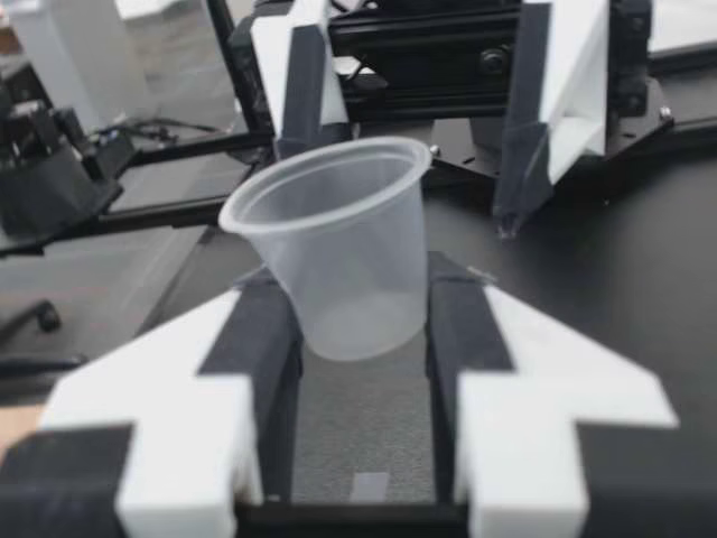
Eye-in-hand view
* **camera depth of the spot at pixel 49,138 (cm):** 68.8
* **depth difference (the spot at pixel 590,184 farther than the spot at pixel 689,423) (cm):** 21.5
* **closer one (the spot at pixel 644,253, the spot at pixel 316,460):** spot at pixel 316,460
